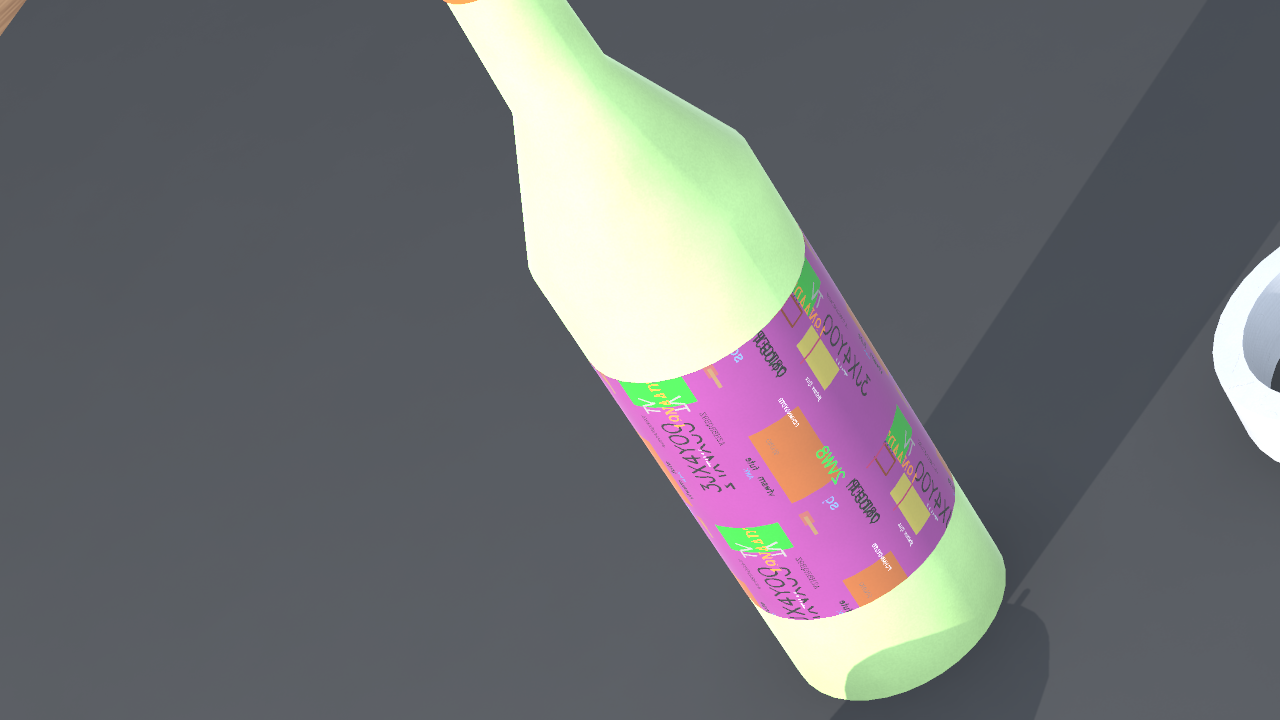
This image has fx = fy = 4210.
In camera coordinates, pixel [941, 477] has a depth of 1.33 m.
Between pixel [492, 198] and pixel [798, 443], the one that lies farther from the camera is pixel [492, 198].
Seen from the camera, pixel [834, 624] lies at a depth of 1.32 m.
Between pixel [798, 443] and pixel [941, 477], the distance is 0.07 m.
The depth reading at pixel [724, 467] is 1.28 m.
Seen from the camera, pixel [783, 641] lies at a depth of 1.35 m.
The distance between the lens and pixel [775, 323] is 1.26 m.
